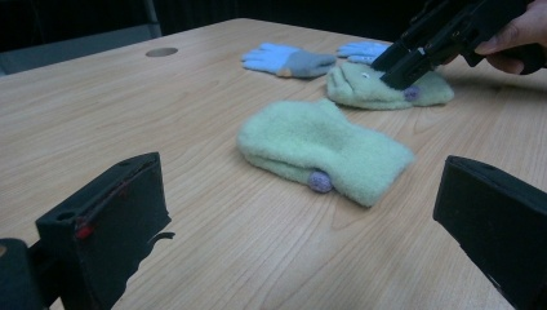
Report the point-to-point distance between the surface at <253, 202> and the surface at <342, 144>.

Straight-line distance, the surface at <253, 202> to the surface at <342, 144>: 7.0 centimetres.

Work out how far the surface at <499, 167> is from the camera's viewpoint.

Relative to the camera, the surface at <499, 167> sits at a depth of 19.9 centimetres.

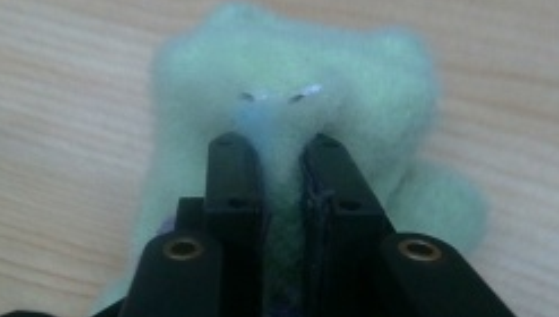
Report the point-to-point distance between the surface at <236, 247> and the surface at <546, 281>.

Straight-line distance, the surface at <236, 247> to the surface at <546, 281>: 10.7 centimetres.

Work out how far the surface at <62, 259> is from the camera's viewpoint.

Relative to the camera, the surface at <62, 259> sits at a depth of 14.2 centimetres.

